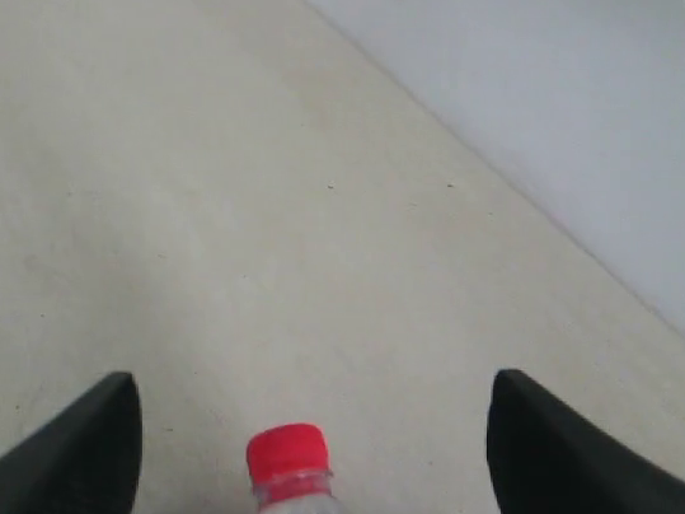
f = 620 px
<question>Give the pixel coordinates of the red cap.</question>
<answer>x=287, y=457</answer>
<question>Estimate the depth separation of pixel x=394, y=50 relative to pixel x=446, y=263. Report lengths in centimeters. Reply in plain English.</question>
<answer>by 11.5 cm</answer>
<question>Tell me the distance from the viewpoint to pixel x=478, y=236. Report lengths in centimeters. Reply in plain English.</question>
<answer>Estimated at 46.9 cm.</answer>
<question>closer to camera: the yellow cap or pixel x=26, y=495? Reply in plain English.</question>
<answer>I can't spot any yellow cap.</answer>
